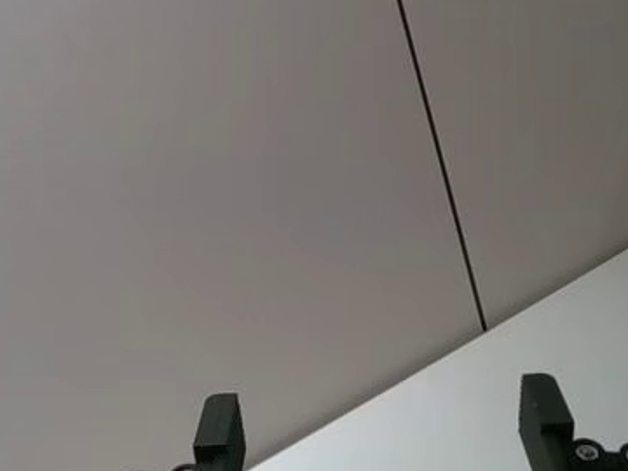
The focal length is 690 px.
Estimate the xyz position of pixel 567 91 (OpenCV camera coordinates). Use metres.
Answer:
(0.222, -0.126, 0.582)

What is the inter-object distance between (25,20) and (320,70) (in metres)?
0.196

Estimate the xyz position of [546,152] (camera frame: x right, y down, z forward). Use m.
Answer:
(0.204, -0.072, 0.588)

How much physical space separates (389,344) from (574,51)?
297mm

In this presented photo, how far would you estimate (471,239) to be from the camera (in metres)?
0.578

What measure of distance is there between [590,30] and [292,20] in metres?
0.278

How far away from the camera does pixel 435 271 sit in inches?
22.46

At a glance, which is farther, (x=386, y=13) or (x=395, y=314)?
(x=395, y=314)

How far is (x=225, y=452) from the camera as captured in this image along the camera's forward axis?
166 mm

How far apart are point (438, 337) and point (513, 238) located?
108mm

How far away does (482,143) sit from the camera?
0.560 metres

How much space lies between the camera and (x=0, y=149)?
422 millimetres

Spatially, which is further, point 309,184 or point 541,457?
point 309,184

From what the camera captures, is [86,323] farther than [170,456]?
No

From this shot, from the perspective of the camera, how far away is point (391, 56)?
1.679 ft

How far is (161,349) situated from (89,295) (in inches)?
2.52

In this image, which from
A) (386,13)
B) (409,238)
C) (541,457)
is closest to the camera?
(541,457)

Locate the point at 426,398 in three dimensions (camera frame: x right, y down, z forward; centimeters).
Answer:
(8.6, 12.4, 53.5)

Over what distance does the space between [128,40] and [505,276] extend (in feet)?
1.206

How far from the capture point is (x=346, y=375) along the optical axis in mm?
558

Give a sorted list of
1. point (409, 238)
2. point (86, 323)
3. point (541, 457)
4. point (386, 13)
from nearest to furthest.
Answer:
point (541, 457)
point (86, 323)
point (386, 13)
point (409, 238)

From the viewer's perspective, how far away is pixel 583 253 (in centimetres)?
63.2

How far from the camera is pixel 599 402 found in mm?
477
